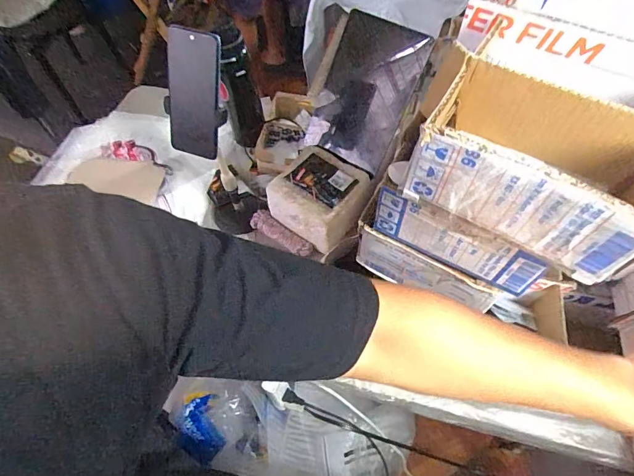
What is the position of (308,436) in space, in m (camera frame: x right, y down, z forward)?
(-0.016, 0.379, 0.750)

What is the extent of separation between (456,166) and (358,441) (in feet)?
2.192

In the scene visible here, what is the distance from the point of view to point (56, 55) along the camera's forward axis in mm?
2275

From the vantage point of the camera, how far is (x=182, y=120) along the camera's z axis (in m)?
0.578

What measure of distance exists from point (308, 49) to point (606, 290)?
1161mm

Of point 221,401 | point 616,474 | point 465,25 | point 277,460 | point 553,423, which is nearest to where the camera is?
point 465,25

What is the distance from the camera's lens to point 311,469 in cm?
70.1

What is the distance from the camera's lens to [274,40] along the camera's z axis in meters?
2.522

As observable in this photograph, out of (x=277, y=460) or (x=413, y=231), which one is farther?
(x=277, y=460)

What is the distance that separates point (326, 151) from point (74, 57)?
2.330 meters

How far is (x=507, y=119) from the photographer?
1.005ft

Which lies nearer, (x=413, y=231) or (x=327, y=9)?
(x=413, y=231)

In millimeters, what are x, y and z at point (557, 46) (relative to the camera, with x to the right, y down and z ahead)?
(193, -154, 317)

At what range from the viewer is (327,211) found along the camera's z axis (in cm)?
67.4

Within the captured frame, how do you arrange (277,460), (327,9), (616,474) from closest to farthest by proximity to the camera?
(277,460), (616,474), (327,9)

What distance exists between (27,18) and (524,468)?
9.705ft

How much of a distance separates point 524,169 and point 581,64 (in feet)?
0.513

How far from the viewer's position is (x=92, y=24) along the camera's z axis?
216.7 centimetres

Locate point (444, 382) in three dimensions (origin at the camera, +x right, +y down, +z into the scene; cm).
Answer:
(10.3, 11.7, 31.9)

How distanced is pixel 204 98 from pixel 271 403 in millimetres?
580

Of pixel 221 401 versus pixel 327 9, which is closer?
pixel 221 401

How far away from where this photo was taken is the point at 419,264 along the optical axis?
398mm

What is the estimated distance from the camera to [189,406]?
0.848 m
